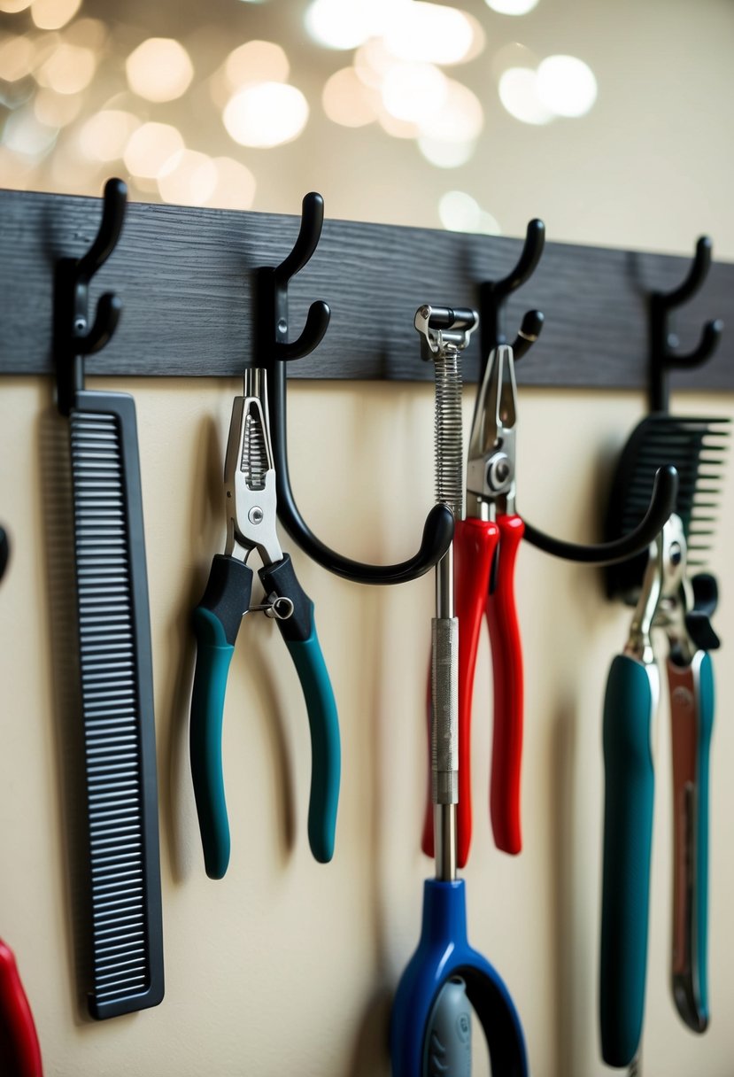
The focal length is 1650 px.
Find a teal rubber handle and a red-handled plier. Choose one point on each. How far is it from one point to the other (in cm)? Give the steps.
Teal rubber handle: pixel (625, 856), depth ≈ 52.5 cm
Red-handled plier: pixel (496, 603), depth ≈ 50.3 cm
Difference in the image plane ≈ 9.2 cm
Depth difference = 52.5 - 50.3 = 2.2 cm
Distance = sqrt(difference in the image plane^2 + depth difference^2) = sqrt(9.2^2 + 2.2^2) = 9.5 cm
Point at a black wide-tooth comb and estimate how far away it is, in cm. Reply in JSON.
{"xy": [693, 487], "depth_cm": 55.2}
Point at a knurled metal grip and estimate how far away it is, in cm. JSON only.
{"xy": [444, 709], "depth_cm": 48.6}
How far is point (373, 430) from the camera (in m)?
0.51
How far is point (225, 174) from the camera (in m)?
0.49
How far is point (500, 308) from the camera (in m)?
0.52
